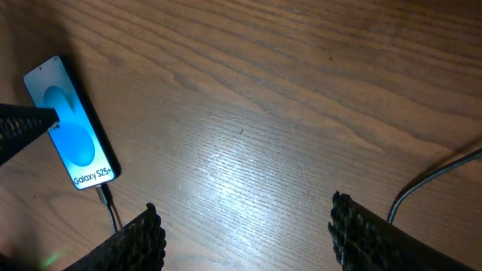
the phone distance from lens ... 28.9 cm
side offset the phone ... Left 19.1 cm
